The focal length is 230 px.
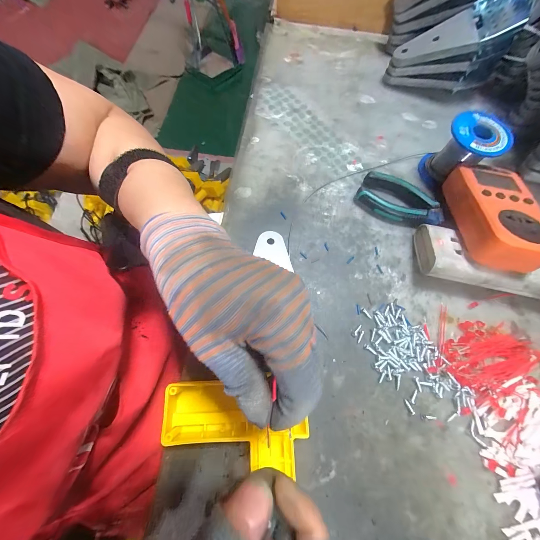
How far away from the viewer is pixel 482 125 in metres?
0.257

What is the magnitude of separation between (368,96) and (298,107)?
112 millimetres

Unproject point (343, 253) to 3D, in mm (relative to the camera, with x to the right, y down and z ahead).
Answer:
(85, -19, 267)

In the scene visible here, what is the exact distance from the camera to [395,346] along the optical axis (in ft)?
0.757

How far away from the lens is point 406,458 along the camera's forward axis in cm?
20.2

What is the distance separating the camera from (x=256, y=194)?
288 millimetres

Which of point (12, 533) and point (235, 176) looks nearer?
point (12, 533)

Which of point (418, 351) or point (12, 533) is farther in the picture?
point (418, 351)

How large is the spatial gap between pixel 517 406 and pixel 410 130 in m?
0.354

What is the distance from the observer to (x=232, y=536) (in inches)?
4.02

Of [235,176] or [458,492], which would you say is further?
[235,176]

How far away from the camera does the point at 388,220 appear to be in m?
0.280

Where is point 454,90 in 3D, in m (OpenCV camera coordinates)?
(0.277, -0.270, 0.347)

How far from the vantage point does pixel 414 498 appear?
0.193 meters

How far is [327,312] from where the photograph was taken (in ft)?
0.800

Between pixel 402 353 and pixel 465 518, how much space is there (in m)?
0.131

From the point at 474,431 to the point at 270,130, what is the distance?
40.6 cm

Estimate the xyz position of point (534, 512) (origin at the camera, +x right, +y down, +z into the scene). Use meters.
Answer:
(0.217, 0.200, 0.190)

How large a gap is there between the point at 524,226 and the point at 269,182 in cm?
25.7

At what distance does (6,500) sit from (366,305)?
0.296 meters

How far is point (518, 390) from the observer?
214 mm

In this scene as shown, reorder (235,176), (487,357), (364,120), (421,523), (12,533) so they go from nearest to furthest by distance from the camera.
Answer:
(12,533) < (421,523) < (487,357) < (235,176) < (364,120)

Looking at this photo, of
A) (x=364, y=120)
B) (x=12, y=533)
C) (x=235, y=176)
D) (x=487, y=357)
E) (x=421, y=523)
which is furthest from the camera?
(x=364, y=120)
